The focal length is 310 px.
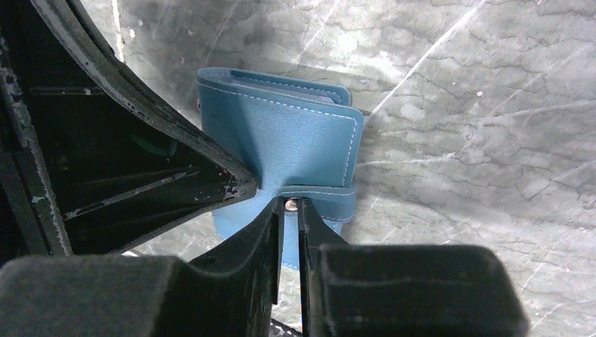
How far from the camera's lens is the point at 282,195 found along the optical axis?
14.9 centimetres

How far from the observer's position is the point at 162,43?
153mm

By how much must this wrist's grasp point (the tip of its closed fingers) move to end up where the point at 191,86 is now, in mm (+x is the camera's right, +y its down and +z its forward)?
(-53, -61, 11)

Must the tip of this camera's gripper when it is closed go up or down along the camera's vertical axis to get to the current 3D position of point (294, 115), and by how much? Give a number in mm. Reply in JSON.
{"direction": "up", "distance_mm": 40}

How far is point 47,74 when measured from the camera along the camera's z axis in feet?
0.26

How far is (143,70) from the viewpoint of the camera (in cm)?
16.5

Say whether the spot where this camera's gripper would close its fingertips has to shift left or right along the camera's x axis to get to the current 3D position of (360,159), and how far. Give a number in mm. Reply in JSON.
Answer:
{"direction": "right", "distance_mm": 34}

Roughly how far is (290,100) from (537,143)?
0.327ft

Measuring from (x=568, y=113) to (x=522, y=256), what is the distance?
0.07 meters

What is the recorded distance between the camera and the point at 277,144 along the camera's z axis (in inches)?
5.42

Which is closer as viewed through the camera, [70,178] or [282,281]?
[70,178]

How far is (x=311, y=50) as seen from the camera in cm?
13.0

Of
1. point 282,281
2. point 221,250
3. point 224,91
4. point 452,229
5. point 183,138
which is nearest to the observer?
point 221,250

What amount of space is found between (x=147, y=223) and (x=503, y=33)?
0.15 metres

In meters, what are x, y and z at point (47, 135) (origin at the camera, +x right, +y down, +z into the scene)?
(-0.072, -0.009, 0.085)

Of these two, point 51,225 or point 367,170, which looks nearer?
point 51,225

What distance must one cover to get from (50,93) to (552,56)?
0.514 ft

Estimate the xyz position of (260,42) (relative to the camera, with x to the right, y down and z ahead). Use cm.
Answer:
(-1.9, -5.6, 13.6)

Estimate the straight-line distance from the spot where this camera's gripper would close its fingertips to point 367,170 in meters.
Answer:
0.04

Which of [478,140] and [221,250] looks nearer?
[221,250]

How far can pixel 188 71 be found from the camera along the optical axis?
0.16m

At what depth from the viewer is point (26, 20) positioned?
0.07 meters

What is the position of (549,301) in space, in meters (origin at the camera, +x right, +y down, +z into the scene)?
(0.127, 0.069, 0.156)

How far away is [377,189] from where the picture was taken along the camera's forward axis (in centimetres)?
15.5

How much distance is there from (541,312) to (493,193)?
81mm

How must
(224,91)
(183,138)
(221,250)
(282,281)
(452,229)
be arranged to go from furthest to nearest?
(282,281), (452,229), (224,91), (183,138), (221,250)

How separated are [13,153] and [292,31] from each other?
0.335ft
